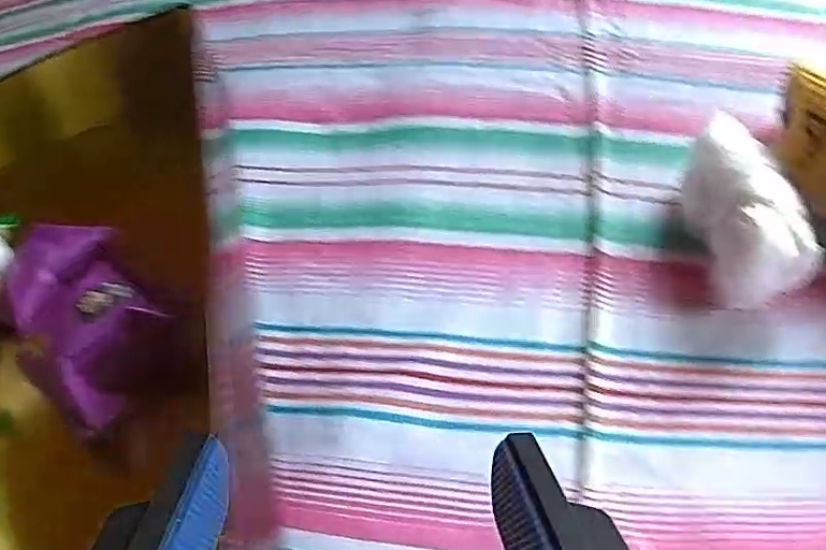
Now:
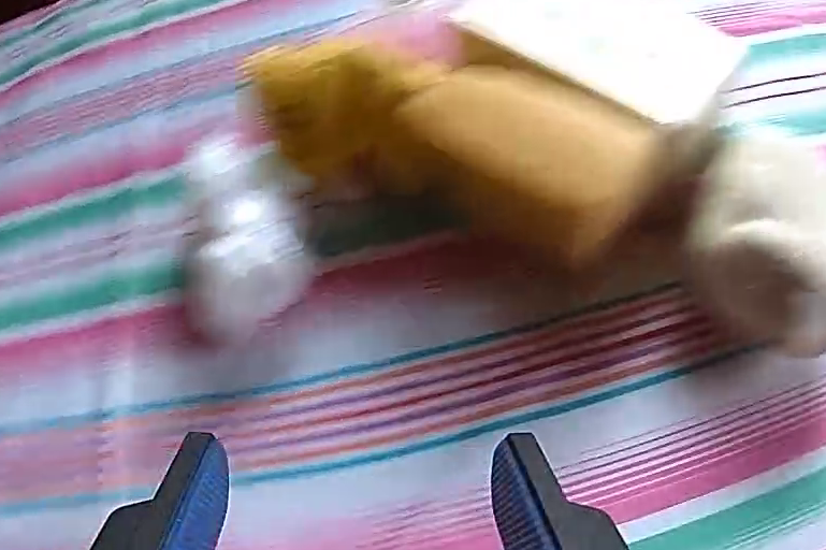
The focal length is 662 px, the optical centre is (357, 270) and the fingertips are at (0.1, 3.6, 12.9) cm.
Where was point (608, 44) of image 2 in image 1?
out of view
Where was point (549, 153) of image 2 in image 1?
out of view
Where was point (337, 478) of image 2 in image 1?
[807, 457]
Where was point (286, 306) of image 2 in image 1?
[791, 290]
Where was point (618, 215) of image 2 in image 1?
out of view
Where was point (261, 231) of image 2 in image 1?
[789, 216]
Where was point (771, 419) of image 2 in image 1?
out of view
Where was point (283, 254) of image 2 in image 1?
[805, 242]
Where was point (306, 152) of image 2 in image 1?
[805, 161]
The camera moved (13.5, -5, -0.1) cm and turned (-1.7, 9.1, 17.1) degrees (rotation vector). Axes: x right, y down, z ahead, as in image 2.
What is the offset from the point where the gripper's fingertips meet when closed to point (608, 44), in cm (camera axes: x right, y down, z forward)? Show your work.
In image 1: out of view, so can't triangulate
Depth ~ 20.2 cm
Right of the camera ~ 8.4 cm
Down from the camera ~ -7.6 cm
Offset = (right, down, depth) - fingertips = (8.4, -7.6, 20.2) - (0.1, 3.6, 12.9) = (8.3, -11.2, 7.3) cm
Between the fingers? no
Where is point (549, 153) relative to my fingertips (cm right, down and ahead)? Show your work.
In image 1: out of view, so can't triangulate
Depth ~ 17.9 cm
Right of the camera ~ 5.4 cm
Down from the camera ~ -3.3 cm
Offset = (right, down, depth) - fingertips = (5.4, -3.3, 17.9) - (0.1, 3.6, 12.9) = (5.3, -6.9, 5.0) cm
Between the fingers? no
